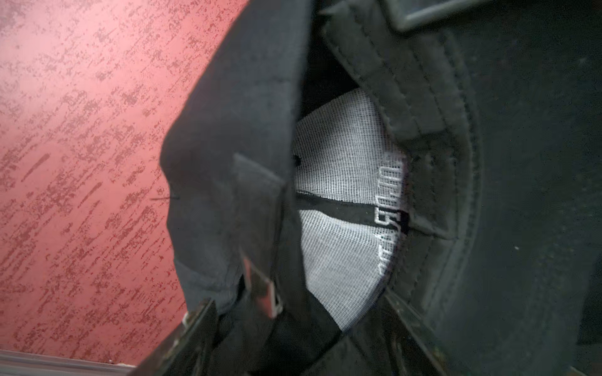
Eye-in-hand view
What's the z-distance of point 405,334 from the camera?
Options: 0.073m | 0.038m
0.073m
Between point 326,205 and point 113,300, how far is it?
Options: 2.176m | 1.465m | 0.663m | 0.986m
0.663m
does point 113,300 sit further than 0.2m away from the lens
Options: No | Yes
Yes
